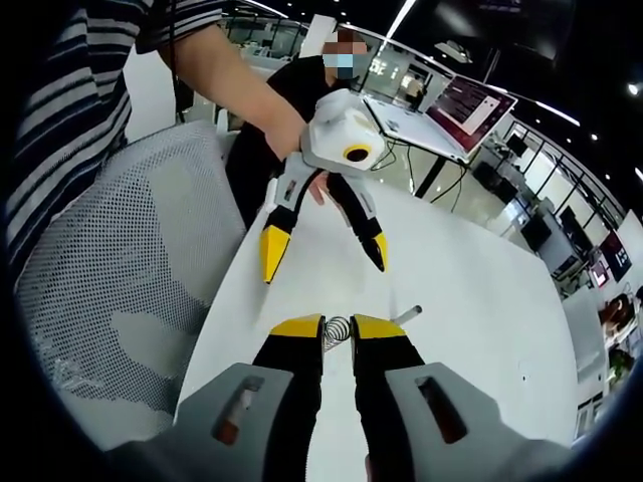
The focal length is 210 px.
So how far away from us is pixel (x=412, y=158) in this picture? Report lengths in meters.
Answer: about 2.687 m
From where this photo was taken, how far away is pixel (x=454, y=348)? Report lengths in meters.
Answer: about 0.273 m
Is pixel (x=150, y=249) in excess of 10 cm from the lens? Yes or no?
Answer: yes
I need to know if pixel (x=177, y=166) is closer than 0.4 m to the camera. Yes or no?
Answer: yes
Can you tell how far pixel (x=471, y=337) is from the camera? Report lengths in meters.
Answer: about 0.298 m
